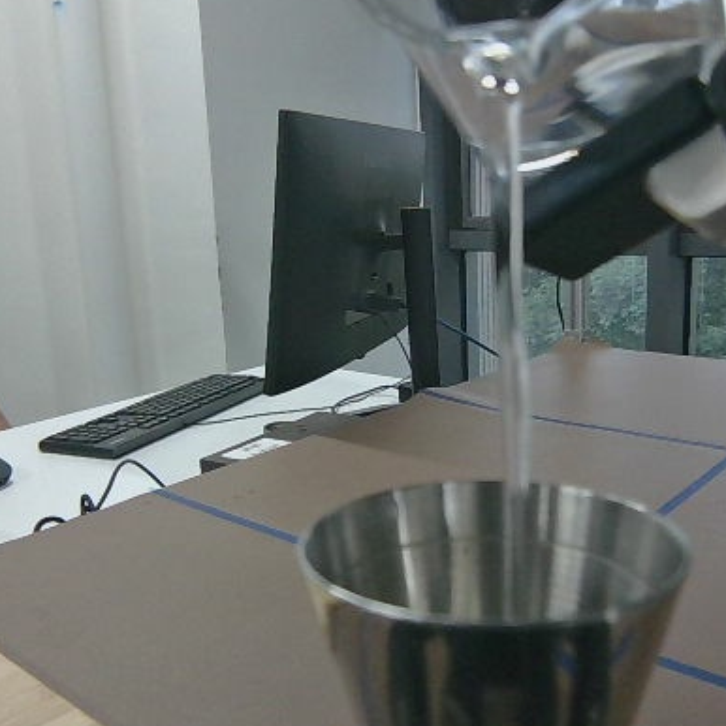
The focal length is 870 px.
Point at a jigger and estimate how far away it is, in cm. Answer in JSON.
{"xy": [493, 634], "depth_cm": 12.2}
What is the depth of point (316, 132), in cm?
99.0
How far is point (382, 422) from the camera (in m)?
1.002
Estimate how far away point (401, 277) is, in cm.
133.3
